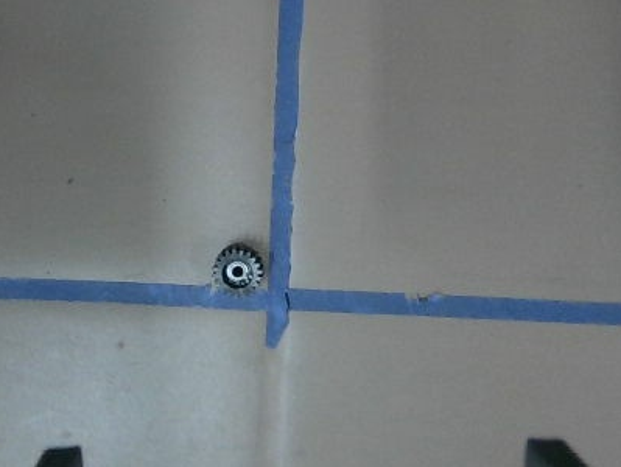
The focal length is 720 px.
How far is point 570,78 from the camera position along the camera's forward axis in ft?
0.993

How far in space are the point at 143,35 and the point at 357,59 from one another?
0.295ft

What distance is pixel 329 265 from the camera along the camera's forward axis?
0.317 m

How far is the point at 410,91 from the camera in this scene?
30.3 cm

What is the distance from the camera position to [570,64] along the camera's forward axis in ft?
0.989

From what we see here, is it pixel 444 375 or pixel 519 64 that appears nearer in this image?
pixel 519 64

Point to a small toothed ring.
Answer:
(240,270)

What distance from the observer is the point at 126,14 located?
29.5 centimetres

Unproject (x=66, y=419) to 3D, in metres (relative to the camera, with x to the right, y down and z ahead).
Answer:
(-0.113, 0.086, 0.331)

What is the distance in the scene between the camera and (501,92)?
0.303 m

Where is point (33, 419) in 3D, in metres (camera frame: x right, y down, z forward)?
(-0.129, 0.087, 0.331)

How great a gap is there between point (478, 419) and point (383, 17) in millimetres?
180

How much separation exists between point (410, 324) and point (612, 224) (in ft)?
0.308

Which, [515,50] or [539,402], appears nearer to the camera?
[515,50]

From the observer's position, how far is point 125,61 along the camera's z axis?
0.299 metres

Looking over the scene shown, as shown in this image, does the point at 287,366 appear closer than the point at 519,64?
No

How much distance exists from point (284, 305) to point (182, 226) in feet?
0.185

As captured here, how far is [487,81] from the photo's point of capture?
302mm
